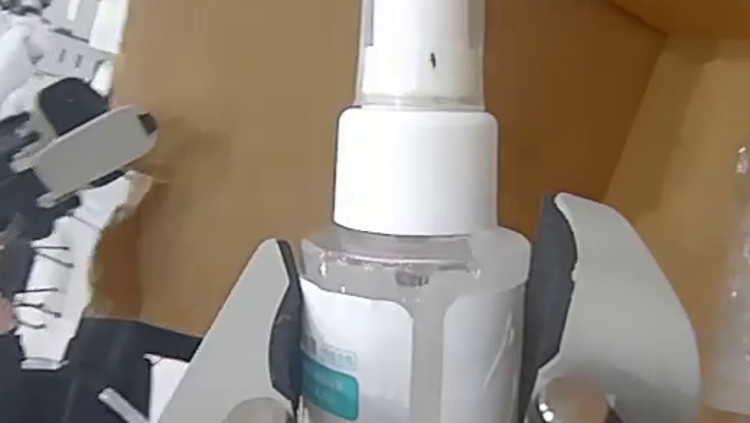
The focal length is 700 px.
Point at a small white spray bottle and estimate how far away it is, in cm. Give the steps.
Pixel: (413, 286)
Edge pixels: (305, 316), (519, 316)
Apparent size = 519 - 305 = 214 px
Physical size ≈ 3.4 cm
Depth = focal length × physical size / apparent size = 700 × 3.4 / 214 = 11.1 cm
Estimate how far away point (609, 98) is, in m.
0.38
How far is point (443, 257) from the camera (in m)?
0.11
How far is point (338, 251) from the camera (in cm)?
10.9
